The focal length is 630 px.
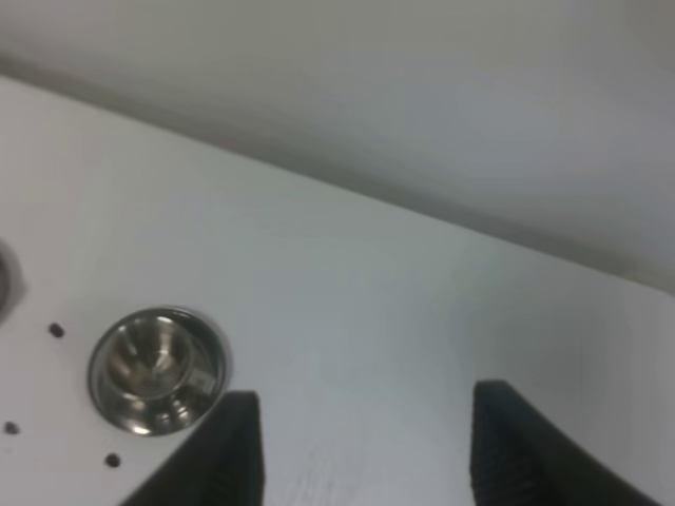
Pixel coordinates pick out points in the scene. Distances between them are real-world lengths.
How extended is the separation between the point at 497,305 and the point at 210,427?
46.5 cm

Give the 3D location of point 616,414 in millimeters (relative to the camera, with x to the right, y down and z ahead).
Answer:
(221, 124, 503)

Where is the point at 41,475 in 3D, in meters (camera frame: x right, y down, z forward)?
(-0.195, 0.145, 0.426)

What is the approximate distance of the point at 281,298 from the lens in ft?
1.676

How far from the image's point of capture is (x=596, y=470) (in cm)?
8.6

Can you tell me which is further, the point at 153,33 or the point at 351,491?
the point at 153,33

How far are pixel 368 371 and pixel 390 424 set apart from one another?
0.043 meters

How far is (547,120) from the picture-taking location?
474 millimetres

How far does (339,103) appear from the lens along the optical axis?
52.4cm

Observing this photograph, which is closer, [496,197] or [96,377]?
[96,377]

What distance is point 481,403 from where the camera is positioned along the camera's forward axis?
0.112 metres

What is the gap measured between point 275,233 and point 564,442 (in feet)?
1.495

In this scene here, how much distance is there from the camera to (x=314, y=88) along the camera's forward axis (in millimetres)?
516

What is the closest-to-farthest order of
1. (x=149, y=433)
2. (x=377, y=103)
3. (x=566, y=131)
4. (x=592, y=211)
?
(x=149, y=433) → (x=566, y=131) → (x=377, y=103) → (x=592, y=211)

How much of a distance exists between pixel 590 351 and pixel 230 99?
0.373 m

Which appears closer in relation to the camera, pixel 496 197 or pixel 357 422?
pixel 357 422

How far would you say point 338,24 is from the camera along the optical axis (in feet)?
1.472

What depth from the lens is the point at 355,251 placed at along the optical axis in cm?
54.1

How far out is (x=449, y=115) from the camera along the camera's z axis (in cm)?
49.8

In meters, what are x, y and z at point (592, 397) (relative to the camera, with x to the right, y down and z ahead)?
(0.203, 0.111, 0.507)

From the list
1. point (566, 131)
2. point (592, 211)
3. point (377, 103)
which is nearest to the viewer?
point (566, 131)

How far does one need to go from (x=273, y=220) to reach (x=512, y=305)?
215mm

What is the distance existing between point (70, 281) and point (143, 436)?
136 mm
